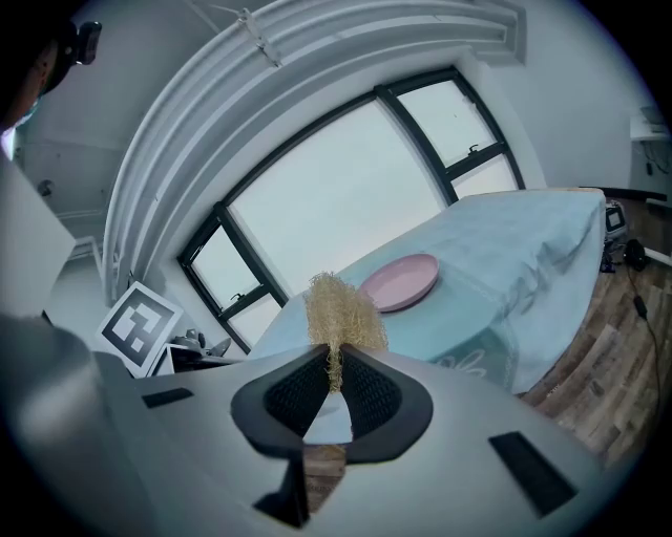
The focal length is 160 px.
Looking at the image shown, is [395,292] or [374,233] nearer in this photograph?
[395,292]

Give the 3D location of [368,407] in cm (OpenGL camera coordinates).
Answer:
(1.7, -7.5, -6.8)

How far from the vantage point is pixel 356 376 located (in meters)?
0.08

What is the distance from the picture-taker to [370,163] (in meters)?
1.05

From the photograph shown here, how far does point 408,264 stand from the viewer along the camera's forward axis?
499mm

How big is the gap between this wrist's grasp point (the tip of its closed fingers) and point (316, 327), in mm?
16

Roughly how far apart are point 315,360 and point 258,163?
57.38 inches

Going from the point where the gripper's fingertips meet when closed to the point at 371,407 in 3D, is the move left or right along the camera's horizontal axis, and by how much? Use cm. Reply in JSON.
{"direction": "right", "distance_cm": 2.5}

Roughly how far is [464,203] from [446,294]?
2.524 feet

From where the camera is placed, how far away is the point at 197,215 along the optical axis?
3.585 ft

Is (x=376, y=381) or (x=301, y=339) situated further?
(x=301, y=339)

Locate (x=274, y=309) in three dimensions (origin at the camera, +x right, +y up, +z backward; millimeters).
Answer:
(-615, -429, -1504)

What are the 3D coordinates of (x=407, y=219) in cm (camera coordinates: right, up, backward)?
(56.4, 37.4, -115.8)

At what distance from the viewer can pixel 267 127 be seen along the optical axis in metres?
0.76

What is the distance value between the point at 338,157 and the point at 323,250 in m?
0.74

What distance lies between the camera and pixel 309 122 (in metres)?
0.93

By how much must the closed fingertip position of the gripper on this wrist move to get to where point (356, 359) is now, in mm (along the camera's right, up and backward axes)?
(18, 1, 25)

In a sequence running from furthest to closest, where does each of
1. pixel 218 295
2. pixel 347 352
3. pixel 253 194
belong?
pixel 218 295 → pixel 253 194 → pixel 347 352

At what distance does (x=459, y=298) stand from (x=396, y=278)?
236 millimetres

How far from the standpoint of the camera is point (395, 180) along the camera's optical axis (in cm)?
107.6

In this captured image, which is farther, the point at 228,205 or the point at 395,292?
the point at 228,205

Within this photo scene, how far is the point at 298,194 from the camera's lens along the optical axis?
3.872 ft

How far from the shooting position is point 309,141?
103.2cm

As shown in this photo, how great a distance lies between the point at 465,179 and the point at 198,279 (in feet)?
9.21

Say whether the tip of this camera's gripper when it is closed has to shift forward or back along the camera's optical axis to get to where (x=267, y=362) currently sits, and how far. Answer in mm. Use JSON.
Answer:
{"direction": "back", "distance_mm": 31}

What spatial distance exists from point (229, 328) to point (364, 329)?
83.53 inches

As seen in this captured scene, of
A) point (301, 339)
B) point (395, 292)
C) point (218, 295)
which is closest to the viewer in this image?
point (395, 292)
